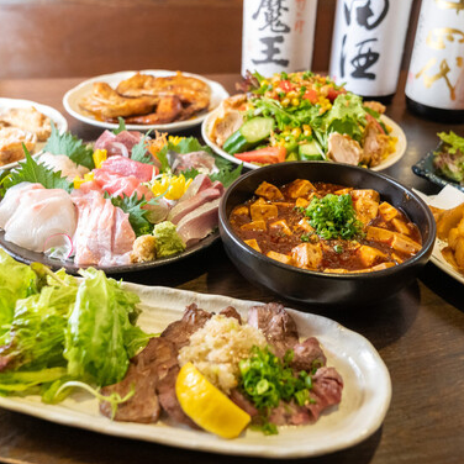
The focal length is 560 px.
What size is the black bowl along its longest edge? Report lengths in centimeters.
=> Approximately 14.6 centimetres.
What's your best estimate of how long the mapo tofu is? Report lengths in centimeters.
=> I make the mapo tofu about 15.1 centimetres.
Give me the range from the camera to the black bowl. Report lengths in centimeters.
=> 36.1 centimetres or so.
